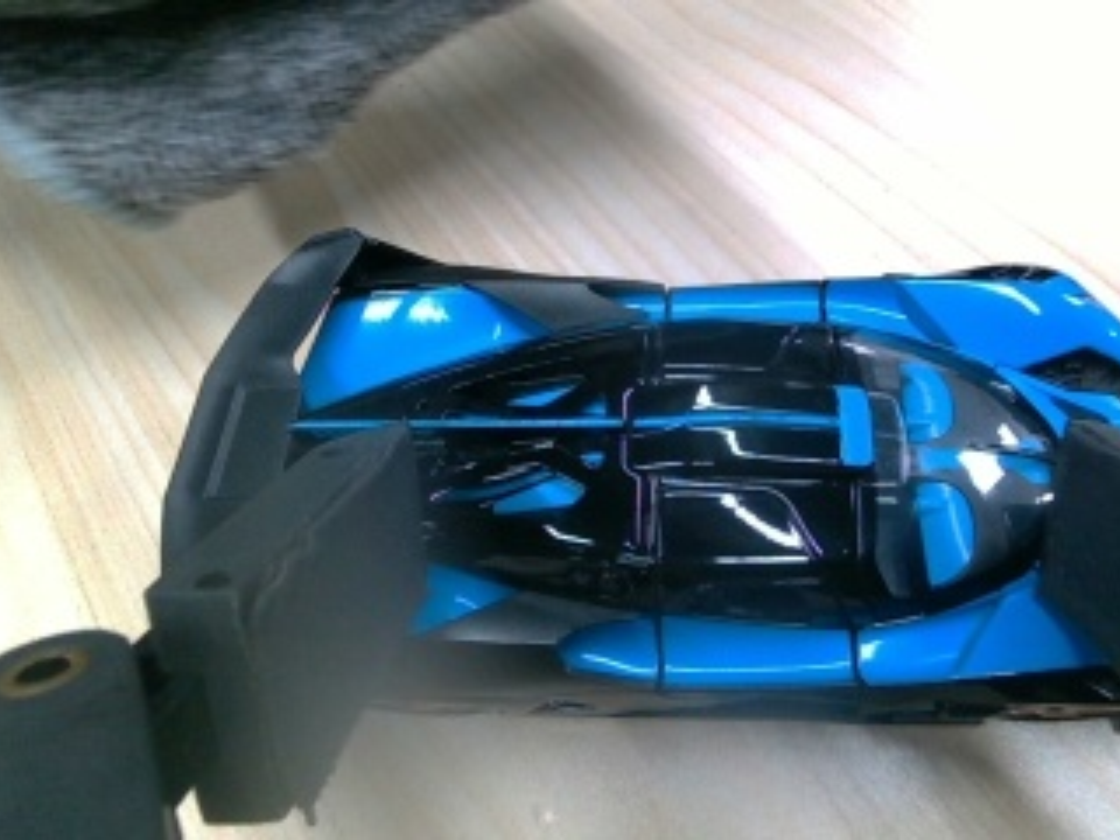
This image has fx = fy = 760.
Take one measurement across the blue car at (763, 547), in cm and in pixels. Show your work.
True span ≈ 6.3 cm
Edges: (758, 704), (774, 280)
Span in the image = √((774 - 758)² + (704 - 280)²) = 424 px
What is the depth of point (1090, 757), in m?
0.109
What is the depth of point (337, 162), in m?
0.173
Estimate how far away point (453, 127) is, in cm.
17.7
